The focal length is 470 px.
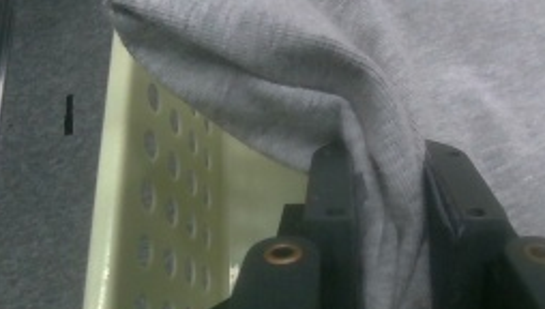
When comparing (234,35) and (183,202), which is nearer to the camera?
(234,35)

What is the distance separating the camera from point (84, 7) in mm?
1148

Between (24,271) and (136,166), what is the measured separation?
93.1 centimetres

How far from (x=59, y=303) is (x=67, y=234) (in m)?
0.125

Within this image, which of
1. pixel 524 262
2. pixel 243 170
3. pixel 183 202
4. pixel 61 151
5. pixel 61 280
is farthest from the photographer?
pixel 61 151

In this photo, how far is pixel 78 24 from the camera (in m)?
1.132

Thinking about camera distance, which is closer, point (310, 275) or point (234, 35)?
point (310, 275)

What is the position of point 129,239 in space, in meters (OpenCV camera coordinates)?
(-0.034, 0.021, 0.119)

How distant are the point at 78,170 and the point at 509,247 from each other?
3.336ft

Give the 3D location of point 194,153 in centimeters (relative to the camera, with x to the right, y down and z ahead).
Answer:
(-2.7, 0.0, 17.3)

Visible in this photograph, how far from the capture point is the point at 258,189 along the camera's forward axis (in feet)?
0.666

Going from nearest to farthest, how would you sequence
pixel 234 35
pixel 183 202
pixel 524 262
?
1. pixel 524 262
2. pixel 234 35
3. pixel 183 202

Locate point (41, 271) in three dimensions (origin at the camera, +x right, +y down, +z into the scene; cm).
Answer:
(-41.9, 21.6, 92.7)

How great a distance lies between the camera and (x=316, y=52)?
0.085 meters

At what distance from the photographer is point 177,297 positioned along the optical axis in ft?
0.435

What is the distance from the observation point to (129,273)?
0.117m

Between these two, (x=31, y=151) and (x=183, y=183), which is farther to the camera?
(x=31, y=151)

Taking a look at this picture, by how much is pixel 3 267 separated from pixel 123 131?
962 millimetres

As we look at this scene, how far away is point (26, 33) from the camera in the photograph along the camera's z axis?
1.147 m

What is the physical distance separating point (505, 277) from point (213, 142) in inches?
5.82

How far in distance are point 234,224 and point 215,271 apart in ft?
0.084

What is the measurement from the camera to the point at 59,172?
3.280ft

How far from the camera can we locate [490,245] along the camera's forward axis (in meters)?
0.070
